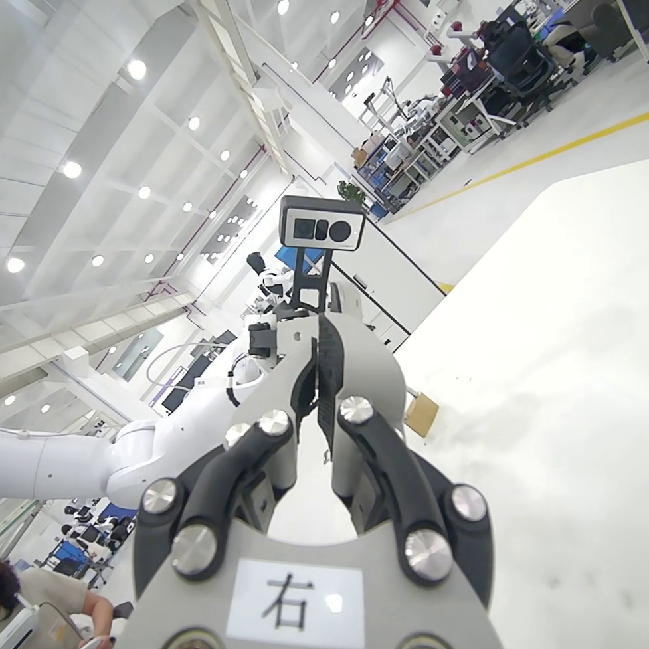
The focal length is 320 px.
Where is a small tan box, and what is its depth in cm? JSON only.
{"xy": [421, 412], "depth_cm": 39.3}
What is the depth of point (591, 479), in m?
0.198
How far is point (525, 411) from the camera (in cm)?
28.4
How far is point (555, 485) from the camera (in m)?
0.217
